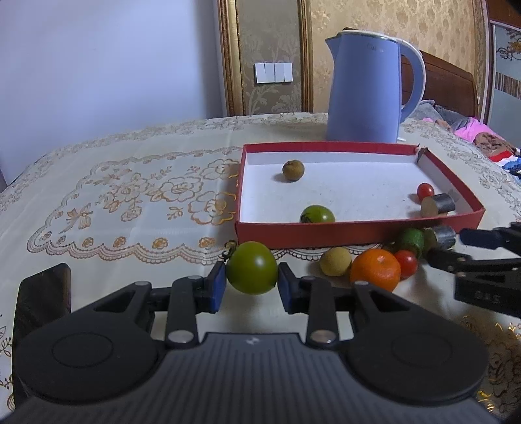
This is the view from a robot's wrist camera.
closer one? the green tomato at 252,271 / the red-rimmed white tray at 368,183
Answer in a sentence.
Measured from the camera, the closer of the green tomato at 252,271 and the red-rimmed white tray at 368,183 is the green tomato.
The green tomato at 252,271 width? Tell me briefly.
Width-wise, the green tomato at 252,271 comes in at 3.0 centimeters.
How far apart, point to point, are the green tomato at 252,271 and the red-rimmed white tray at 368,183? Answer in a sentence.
The red-rimmed white tray at 368,183 lies at a distance from the green tomato at 252,271 of about 25.6 centimeters.
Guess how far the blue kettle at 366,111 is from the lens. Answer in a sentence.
The blue kettle at 366,111 lies at roughly 37.6 centimeters from the camera.
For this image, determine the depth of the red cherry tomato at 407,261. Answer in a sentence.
Measured from the camera, the red cherry tomato at 407,261 is 17.8 centimeters away.
